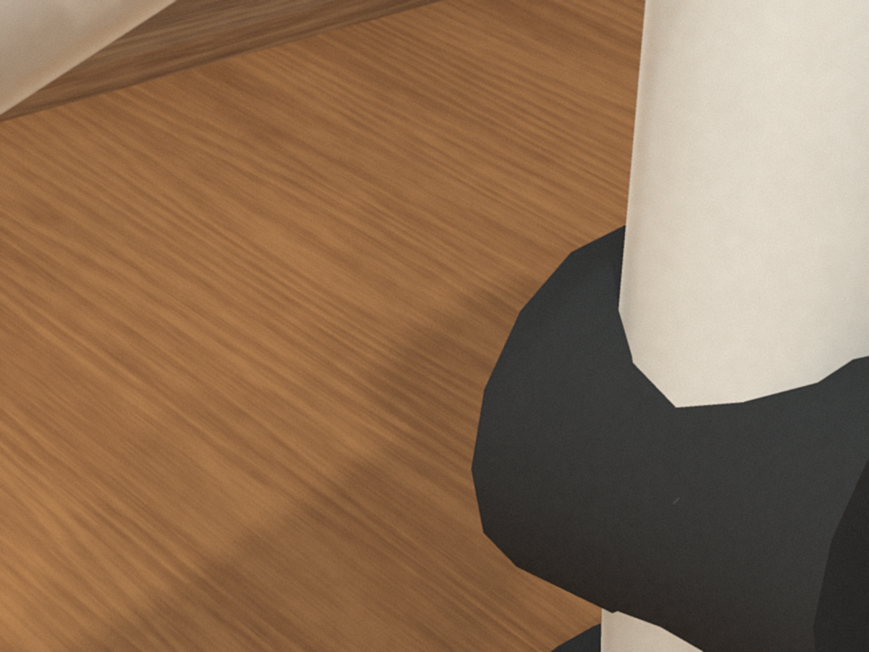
Guess how far the spot at <749, 177> is from the lens. In meters, please. Format: JSON Answer: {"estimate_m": 0.602}
Taking depth into account, what's the distance between the spot at <585, 172> and the spot at <749, 177>? In meters, please. Format: JSON Answer: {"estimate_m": 0.527}
How far is the spot at <741, 253> from me, looking through this camera? In meters, please. Format: JSON Answer: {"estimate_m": 0.610}
Tell me if the spot at <804, 495> is beyond 0.4 meters from the camera. Format: JSON Answer: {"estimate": true}
